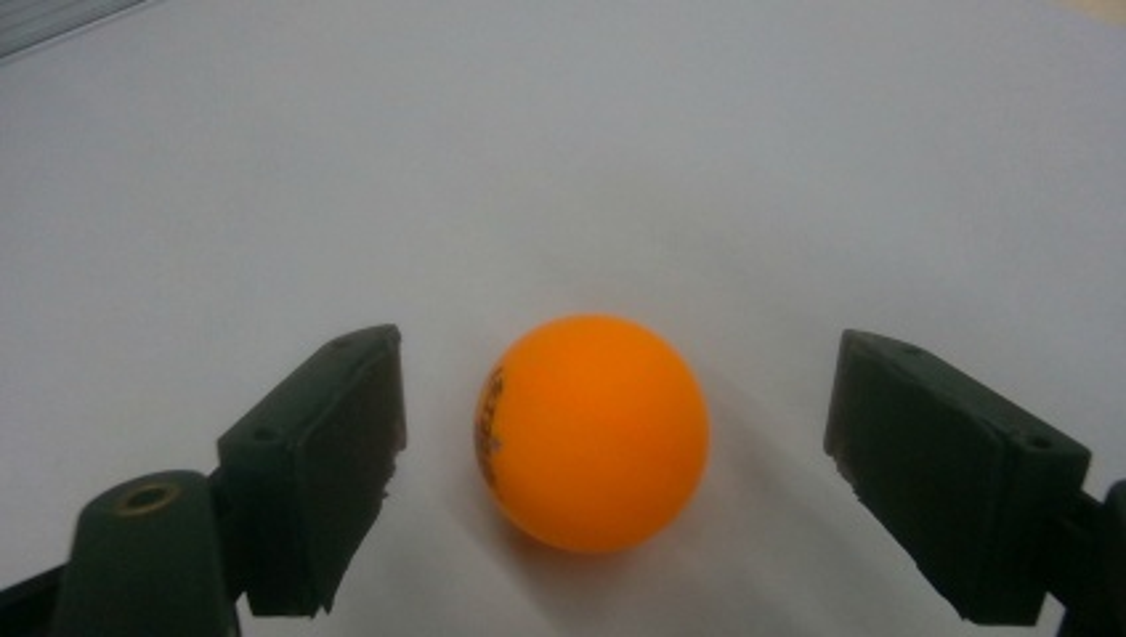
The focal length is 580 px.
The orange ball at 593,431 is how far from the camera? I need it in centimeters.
8.6 cm.
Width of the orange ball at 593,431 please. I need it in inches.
1.4 in.
